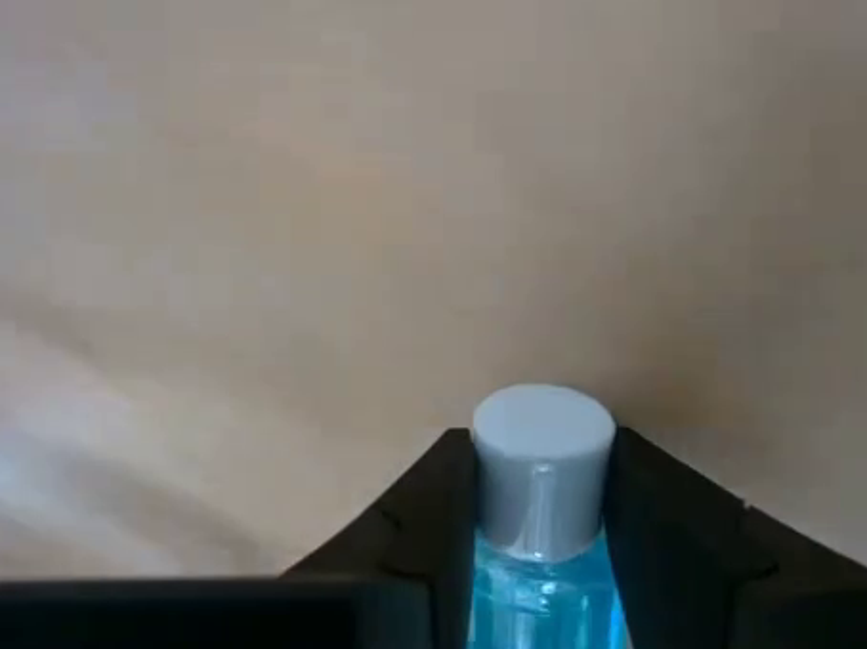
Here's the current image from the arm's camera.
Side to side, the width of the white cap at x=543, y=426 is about 1.9 cm.
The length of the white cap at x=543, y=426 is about 2.8 cm.
